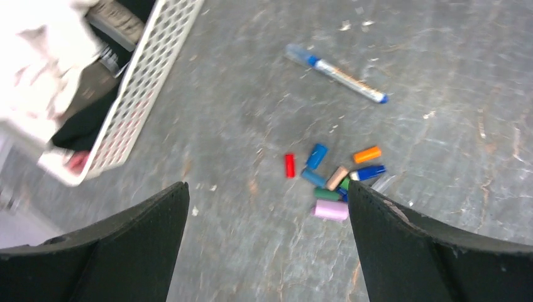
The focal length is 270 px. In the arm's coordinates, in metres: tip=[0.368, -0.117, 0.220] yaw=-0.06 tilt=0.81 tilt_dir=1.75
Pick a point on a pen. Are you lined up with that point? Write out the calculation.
Pen: pixel (296, 53)
Going straight down, the gripper lands at: (307, 149)
Error right in the image ≈ -0.014 m
Error up in the image ≈ 0.118 m
Image right, in the arm's axes = (cos(yaw), sin(yaw)) = (cos(-0.06), sin(-0.06)) = (0.998, -0.060)
Image up, in the arm's axes = (-sin(yaw), cos(yaw)) = (0.060, 0.998)
Move = error right * image right + error up * image up = -0.014 * (0.998, -0.060) + 0.118 * (0.060, 0.998) = (-0.007, 0.119) m
Goal = tip + move = (0.368, -0.117) + (-0.007, 0.119) = (0.361, 0.002) m
Length of the move = sqrt((-0.007)^2 + 0.119^2) = 0.119 m
Lined up (within 0.02 m)? 0.119 >= 0.02, so no
